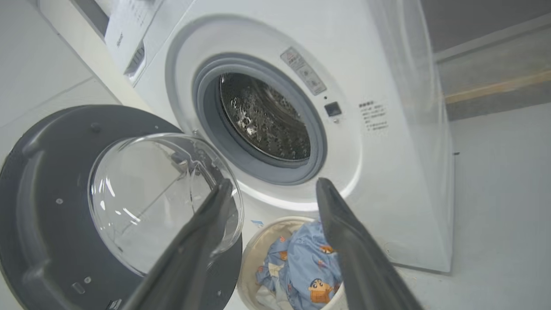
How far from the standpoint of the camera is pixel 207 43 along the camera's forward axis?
376 mm

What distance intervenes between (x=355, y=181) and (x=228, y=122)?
36.2cm

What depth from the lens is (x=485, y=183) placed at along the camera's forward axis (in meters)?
0.59

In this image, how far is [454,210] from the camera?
1.890ft

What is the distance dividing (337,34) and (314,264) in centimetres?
42.8

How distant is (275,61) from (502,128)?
0.84m

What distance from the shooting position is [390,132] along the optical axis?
30.5 cm

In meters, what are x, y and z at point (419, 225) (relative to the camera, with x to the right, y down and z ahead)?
(0.269, 0.132, 0.402)

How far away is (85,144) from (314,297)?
492 millimetres

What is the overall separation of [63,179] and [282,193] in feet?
1.47

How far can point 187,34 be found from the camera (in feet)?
1.24

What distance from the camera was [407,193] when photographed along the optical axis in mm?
364

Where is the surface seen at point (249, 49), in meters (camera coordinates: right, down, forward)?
(-0.043, -0.171, 0.349)

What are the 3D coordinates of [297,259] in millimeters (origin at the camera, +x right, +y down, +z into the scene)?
(49, 237, 492)

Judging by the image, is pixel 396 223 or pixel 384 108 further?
pixel 396 223

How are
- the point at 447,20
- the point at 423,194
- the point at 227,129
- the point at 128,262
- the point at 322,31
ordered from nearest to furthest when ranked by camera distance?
the point at 322,31
the point at 128,262
the point at 423,194
the point at 227,129
the point at 447,20

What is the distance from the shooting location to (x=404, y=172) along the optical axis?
338 millimetres

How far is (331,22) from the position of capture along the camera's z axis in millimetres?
250

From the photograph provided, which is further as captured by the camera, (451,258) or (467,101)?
(467,101)

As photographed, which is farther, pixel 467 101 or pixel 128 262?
pixel 467 101

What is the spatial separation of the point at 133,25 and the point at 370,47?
1.460 ft

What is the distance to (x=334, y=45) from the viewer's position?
0.876 ft

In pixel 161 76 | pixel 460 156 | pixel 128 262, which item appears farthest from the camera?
pixel 460 156
